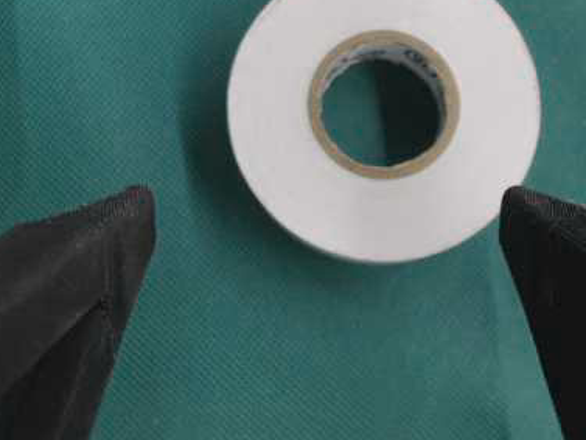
the point at [167, 322] depth estimate:
248 millimetres
the point at [202, 30] vs the point at [537, 341] farther:
the point at [202, 30]
lens-to-point at [579, 311] distance:
130 millimetres
the point at [36, 209] minus the point at [132, 246] depth:
95 millimetres
measured distance the point at [36, 209] to the point at [579, 311]:
159 millimetres
the point at [167, 322]–the point at [537, 341] distance:
121 millimetres
distance between the point at [202, 30] and the point at [412, 61]:
55 millimetres
